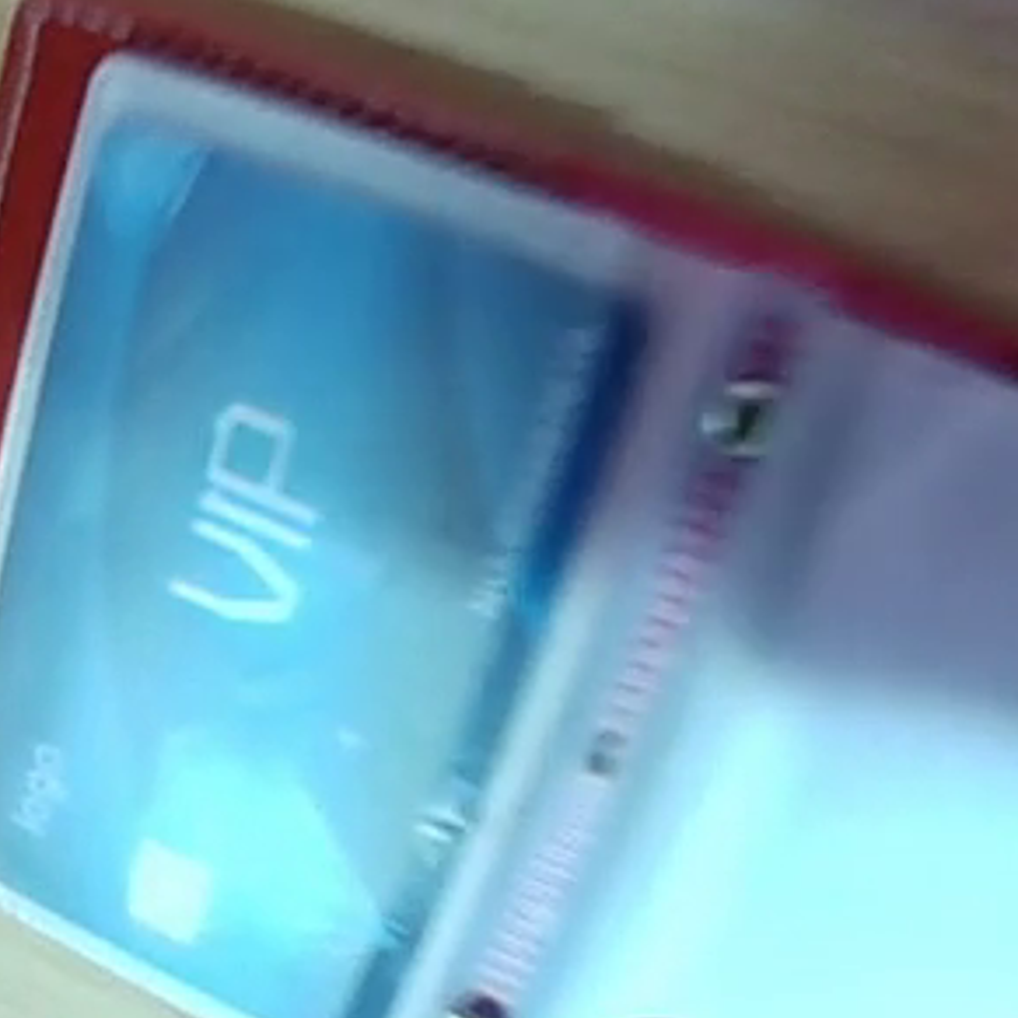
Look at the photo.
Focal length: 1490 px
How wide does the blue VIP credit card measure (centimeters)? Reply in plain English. Somewhere near 5.4 cm.
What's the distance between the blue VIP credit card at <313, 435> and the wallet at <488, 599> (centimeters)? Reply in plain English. About 2.2 cm.
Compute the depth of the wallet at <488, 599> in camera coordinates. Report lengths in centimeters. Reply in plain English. The camera is 13.1 cm from the wallet at <488, 599>.
